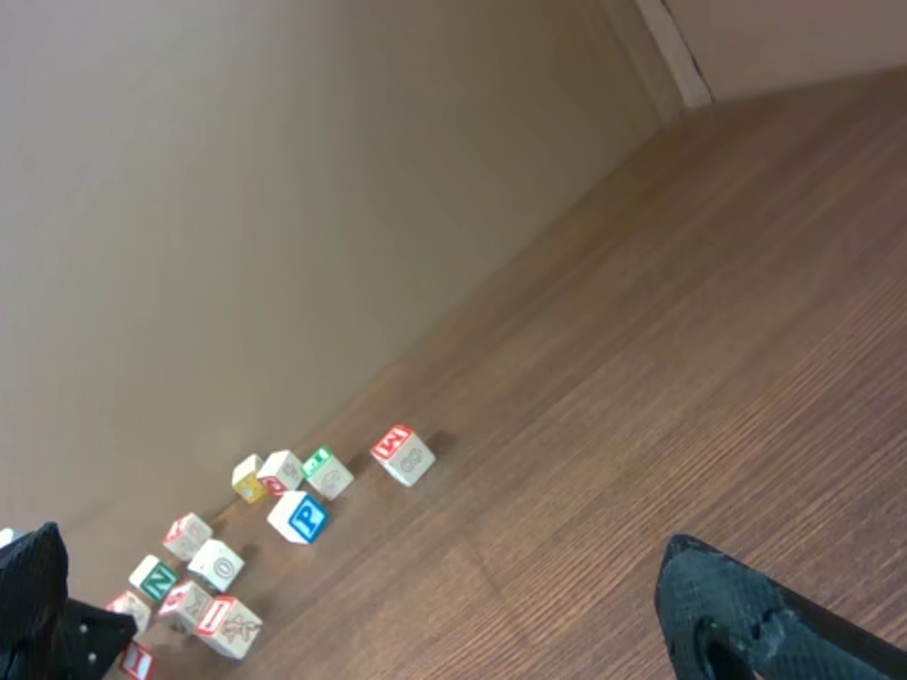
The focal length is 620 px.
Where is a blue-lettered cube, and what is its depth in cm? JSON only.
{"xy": [299, 516], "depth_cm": 48.9}
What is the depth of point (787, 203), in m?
0.427
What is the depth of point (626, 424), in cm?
36.4
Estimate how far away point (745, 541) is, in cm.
26.3
